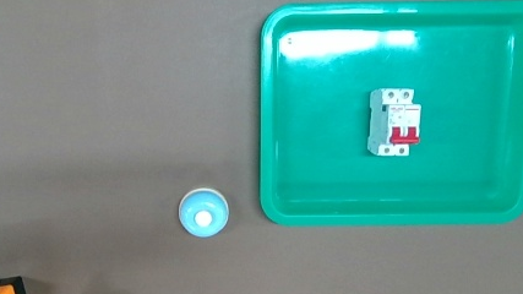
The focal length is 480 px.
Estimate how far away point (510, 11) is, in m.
0.537
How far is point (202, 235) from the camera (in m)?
0.600
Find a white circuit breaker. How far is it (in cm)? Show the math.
Position in the image: (396, 116)
Endpoints: (393, 154), (396, 89)
Size in pixels = sqrt((396 - 393)**2 + (154 - 89)**2) = 65 px
True size ~ 7.5 cm
Depth = focal length * true size / size in pixels = 480 * 7.5 / 65 = 55.4 cm
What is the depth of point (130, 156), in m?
0.611
